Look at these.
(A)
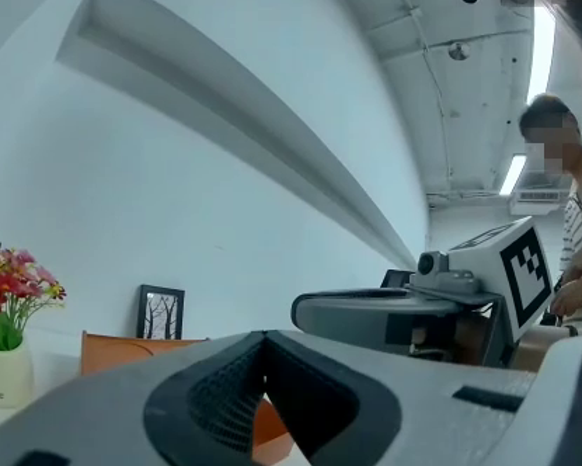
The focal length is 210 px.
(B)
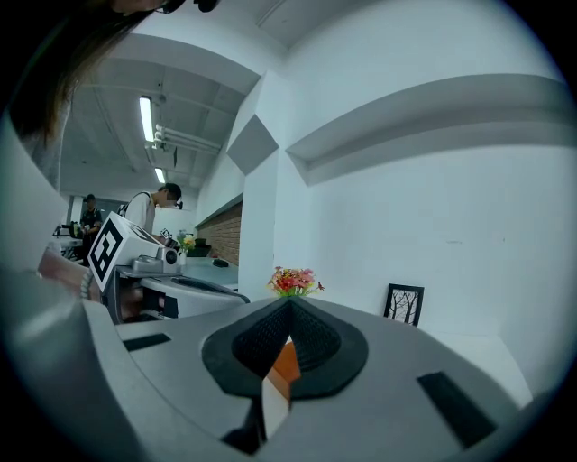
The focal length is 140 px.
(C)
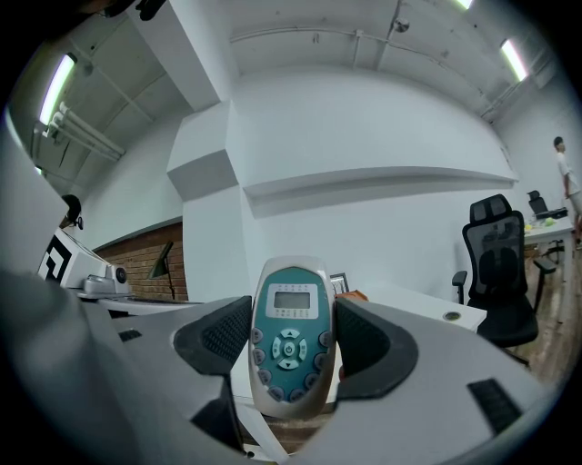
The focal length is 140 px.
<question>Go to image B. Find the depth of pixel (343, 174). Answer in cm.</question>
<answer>Roughly 56.0 cm</answer>
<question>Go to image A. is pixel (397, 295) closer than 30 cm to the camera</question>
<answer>Yes</answer>
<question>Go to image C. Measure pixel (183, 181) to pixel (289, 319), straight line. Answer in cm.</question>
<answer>Roughly 93.9 cm</answer>
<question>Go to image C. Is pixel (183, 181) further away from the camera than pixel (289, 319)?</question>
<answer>Yes</answer>
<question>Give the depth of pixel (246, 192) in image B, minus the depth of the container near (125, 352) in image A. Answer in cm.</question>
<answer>61.5 cm</answer>
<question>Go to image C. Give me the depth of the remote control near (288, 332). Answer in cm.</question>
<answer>Roughly 7.4 cm</answer>
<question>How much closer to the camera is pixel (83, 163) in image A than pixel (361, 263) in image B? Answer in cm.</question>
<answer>15.9 cm</answer>
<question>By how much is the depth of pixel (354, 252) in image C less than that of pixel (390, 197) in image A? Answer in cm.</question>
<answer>68.5 cm</answer>
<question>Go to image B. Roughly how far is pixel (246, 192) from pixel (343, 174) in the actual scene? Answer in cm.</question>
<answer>Roughly 60.2 cm</answer>
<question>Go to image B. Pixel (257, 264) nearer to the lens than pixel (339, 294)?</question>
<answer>No</answer>
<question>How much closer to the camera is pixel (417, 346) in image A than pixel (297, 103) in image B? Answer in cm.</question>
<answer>45.9 cm</answer>
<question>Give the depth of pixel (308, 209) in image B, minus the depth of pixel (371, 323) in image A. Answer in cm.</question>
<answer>57.9 cm</answer>
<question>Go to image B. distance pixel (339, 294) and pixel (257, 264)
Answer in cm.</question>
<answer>Roughly 40.3 cm</answer>
